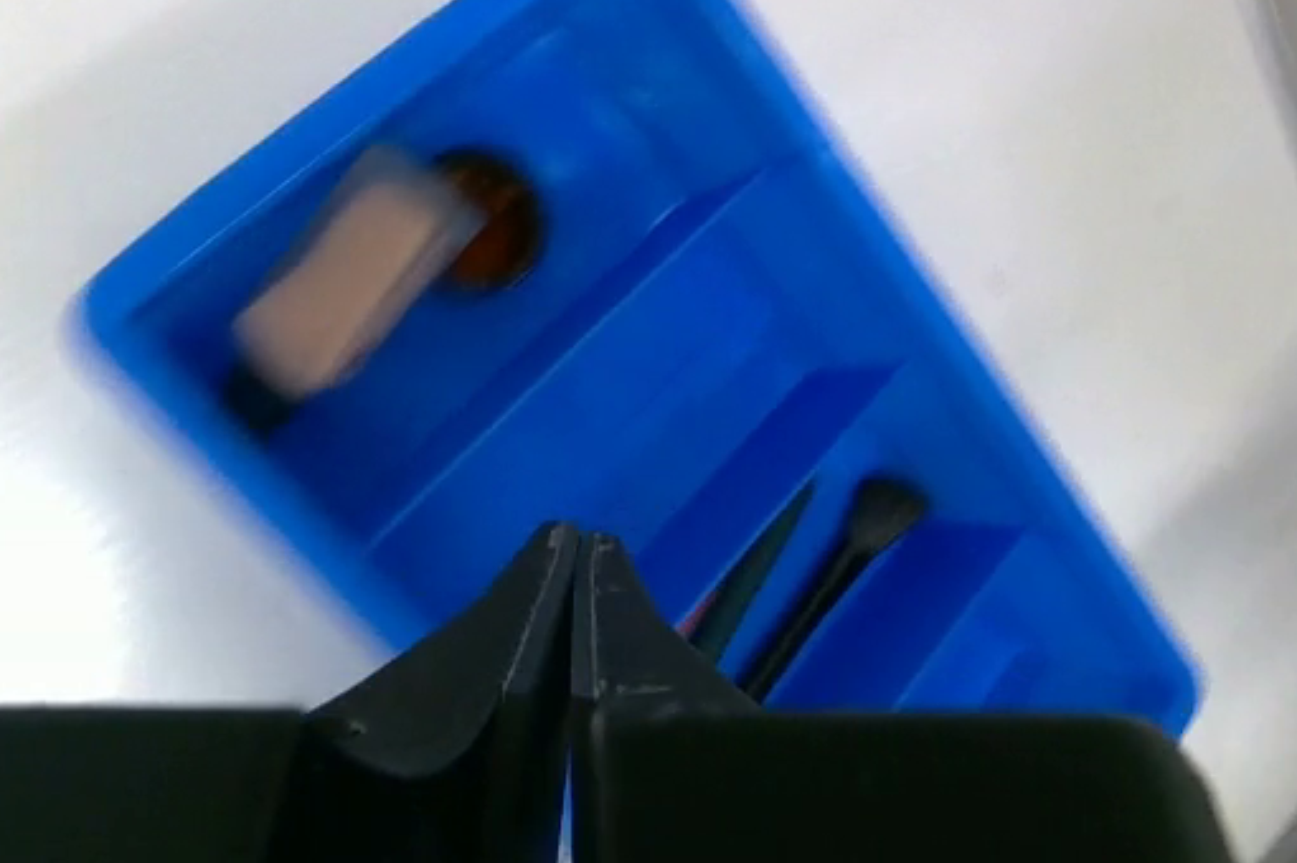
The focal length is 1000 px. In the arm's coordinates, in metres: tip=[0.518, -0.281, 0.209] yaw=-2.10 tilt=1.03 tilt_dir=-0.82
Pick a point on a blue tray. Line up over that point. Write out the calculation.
Blue tray: at (724, 333)
Going straight down, the gripper lands at: (379, 536)
Gap right in the picture ≈ 0.137 m
Gap up in the picture ≈ 0.075 m
Picture right, in the arm's axes = (cos(yaw), sin(yaw)) = (cos(-2.10), sin(-2.10)) = (-0.505, -0.863)
Picture up, in the arm's axes = (-sin(yaw), cos(yaw)) = (0.863, -0.505)
Move = gap right × picture right + gap up × picture up = 0.137 × (-0.505, -0.863) + 0.075 × (0.863, -0.505) = (-0.004, -0.156) m
Goal = tip + move = (0.518, -0.281) + (-0.004, -0.156) = (0.514, -0.437) m
Length of the move = √((-0.004)² + (-0.156)²) = 0.156 m
Lined up to begin with (within 0.02 m)? 0.156 ≥ 0.02, so no
